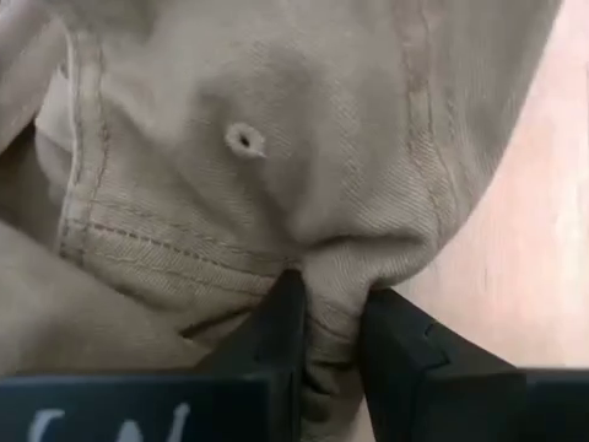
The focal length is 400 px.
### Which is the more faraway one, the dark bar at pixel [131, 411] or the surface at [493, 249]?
The surface at [493, 249], by depth.

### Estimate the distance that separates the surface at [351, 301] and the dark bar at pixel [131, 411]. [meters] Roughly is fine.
Straight line: 0.06 m.

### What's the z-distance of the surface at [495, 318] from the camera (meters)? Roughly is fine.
The camera is 0.08 m from the surface at [495, 318].

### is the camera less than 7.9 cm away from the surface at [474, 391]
yes

